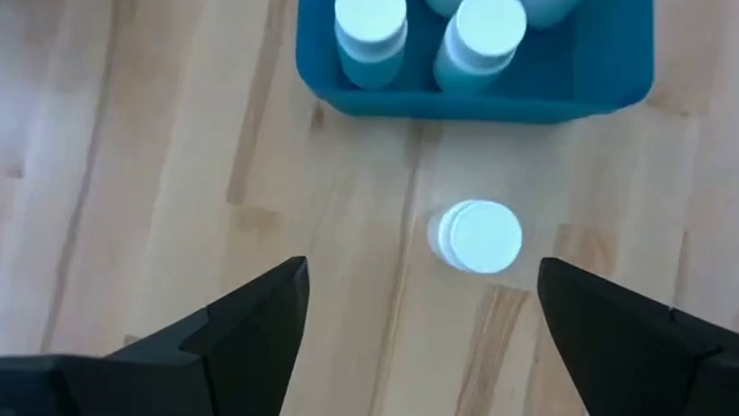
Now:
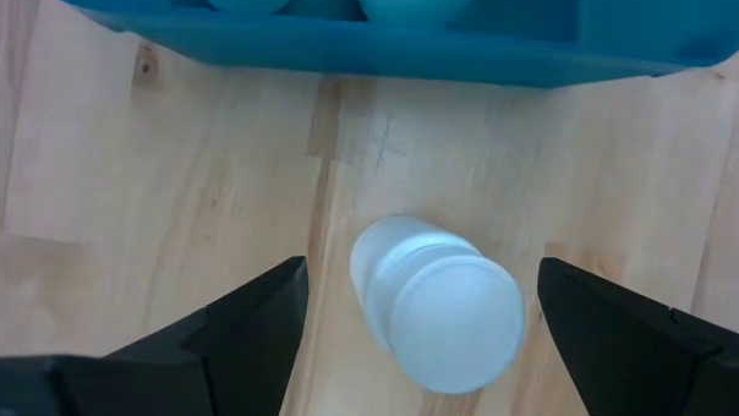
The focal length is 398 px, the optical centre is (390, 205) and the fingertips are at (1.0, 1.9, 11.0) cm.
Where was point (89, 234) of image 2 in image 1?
[284, 207]
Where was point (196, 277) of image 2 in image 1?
[338, 235]
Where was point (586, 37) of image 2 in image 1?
[577, 90]
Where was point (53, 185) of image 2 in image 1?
[269, 180]
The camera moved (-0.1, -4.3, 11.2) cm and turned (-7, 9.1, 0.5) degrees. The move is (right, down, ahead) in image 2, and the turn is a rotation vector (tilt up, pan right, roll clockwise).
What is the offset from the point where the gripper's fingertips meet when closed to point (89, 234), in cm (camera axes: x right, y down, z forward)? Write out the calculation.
In image 1: (284, 207)
Lens distortion: small
Without the rotation = (284, 207) rotated by (7, -9.1, -0.5) degrees = (211, 158)
Shift in x = 211 - 89 = 122 px
Pixels from centre = 211 - 390 = -179 px
Depth = (focal length * move right - pixels from centre * move ahead) / shift = (398 * (-0.1) - (-179) * 11.2) / 122 = (-39.8 - (-2004.8)) / 122 = 1965 / 122 = 16.1 cm
Right of the camera = (x - centre x) * depth / focal length = (89 - 390) * 16.1 / 398 = -12.2 cm
Down from the camera = (y - centre y) * depth / focal length = (234 - 205) * 16.1 / 398 = 1.2 cm
Offset = (right, down, depth) - fingertips = (-12.2, 1.2, 16.1) - (1.0, 1.9, 11.0) = (-13.2, -0.7, 5.1) cm
Between the fingers? no
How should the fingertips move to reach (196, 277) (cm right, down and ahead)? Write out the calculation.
In image 1: (338, 235)
Lens distortion: small
Without the rotation = (338, 235) rotated by (7, -9.1, -0.5) degrees = (272, 187)
Shift in y = 187 - 277 = -90 px
Pixels from centre = 187 - 205 = -18 px
Depth = (focal length * move down - pixels from centre * move ahead) / shift = (398 * (-4.3) - (-18) * 11.2) / (-90) = (-1711.4 - (-201.6)) / (-90) = -1509.8 / (-90) = 16.8 cm
Right of the camera = (x - centre x) * depth / focal length = (196 - 390) * 16.8 / 398 = -8.2 cm
Down from the camera = (y - centre y) * depth / focal length = (277 - 205) * 16.8 / 398 = 3.0 cm
Offset = (right, down, depth) - fingertips = (-8.2, 3.0, 16.8) - (1.0, 1.9, 11.0) = (-9.2, 1.1, 5.8) cm
Between the fingers? no
